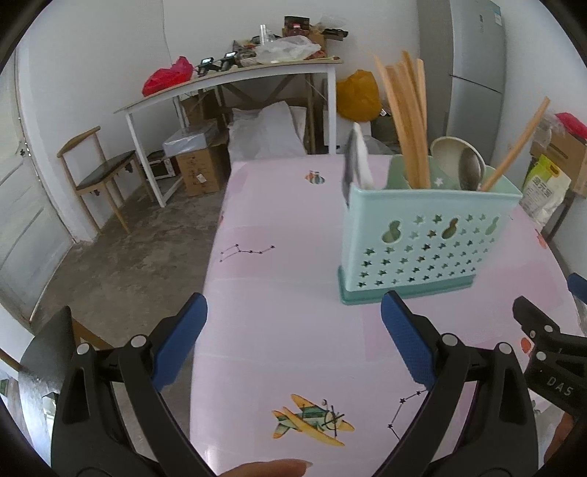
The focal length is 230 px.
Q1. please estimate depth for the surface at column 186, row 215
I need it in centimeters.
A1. approximately 121.7 cm

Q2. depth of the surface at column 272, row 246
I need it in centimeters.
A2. approximately 31.2 cm

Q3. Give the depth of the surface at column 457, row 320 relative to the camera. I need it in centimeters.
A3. approximately 19.9 cm

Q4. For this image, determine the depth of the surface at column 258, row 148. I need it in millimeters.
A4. approximately 1421 mm

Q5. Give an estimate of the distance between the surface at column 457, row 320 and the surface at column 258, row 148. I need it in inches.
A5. approximately 57.5 in

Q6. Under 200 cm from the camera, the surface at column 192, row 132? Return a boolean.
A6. true

